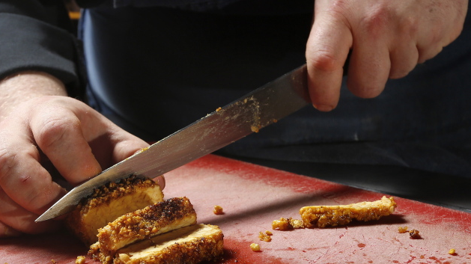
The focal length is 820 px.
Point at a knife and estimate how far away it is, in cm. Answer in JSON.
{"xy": [202, 136], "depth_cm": 60.5}
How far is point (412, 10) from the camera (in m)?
0.59
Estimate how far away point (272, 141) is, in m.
0.74
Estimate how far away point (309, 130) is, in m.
0.73
